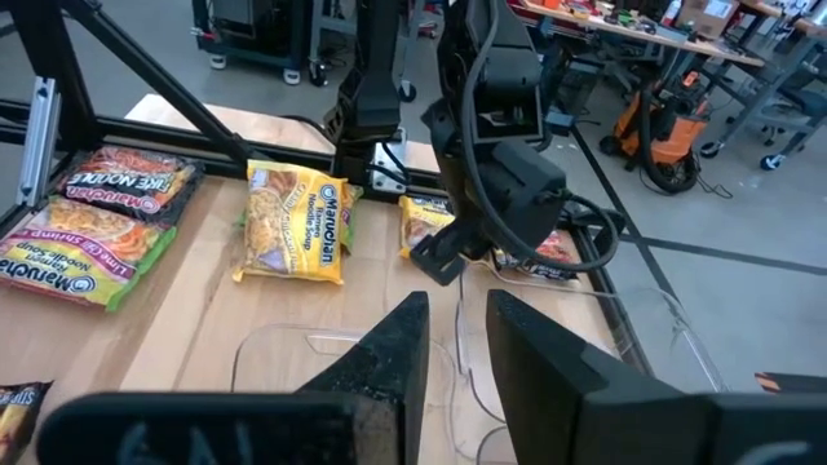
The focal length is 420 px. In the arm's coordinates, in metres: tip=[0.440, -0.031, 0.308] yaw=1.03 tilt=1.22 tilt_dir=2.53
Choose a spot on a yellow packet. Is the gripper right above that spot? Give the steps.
Yellow packet: pixel (293, 200)
Going straight down, the gripper lands: below the image
Error right in the image ≈ -0.110 m
Error up in the image ≈ 0.327 m
Image right, in the arm's axes = (cos(yaw), sin(yaw)) = (cos(1.03), sin(1.03)) = (0.515, 0.857)
Image up, in the arm's axes = (-sin(yaw), cos(yaw)) = (-0.857, 0.515)
Move = error right * image right + error up * image up = -0.110 * (0.515, 0.857) + 0.327 * (-0.857, 0.515) = (-0.337, 0.074) m
Target = tip + move = (0.440, -0.031) + (-0.337, 0.074) = (0.103, 0.043) m
Length of the move = sqrt((-0.337)^2 + 0.074^2) = 0.345 m
Lined up (within 0.02 m)? 0.345 >= 0.02, so no
